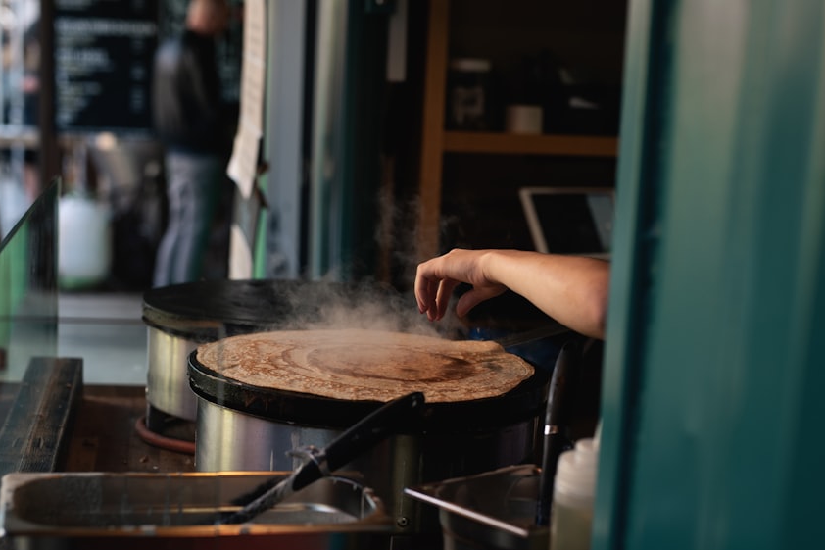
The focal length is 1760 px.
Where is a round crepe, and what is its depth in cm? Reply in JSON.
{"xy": [367, 364], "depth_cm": 206.7}
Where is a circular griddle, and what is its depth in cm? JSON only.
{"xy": [356, 410], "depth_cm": 186.2}
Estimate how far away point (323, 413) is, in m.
1.864
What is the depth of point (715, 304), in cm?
136.6
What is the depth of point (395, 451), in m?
1.865
